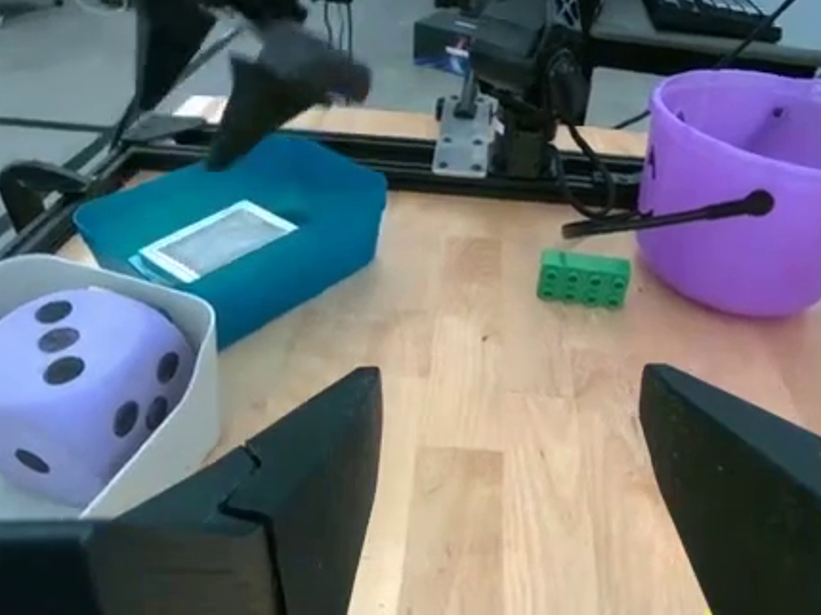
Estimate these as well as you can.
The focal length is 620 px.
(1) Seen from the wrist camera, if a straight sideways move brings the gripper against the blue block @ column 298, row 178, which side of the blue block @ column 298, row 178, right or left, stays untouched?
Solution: left
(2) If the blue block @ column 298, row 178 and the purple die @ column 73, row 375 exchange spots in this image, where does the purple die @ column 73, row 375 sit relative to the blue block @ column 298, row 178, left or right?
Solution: right
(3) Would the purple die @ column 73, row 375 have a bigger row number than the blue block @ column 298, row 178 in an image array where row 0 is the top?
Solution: yes
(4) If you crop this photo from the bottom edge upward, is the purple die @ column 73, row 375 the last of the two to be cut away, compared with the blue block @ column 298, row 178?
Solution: no
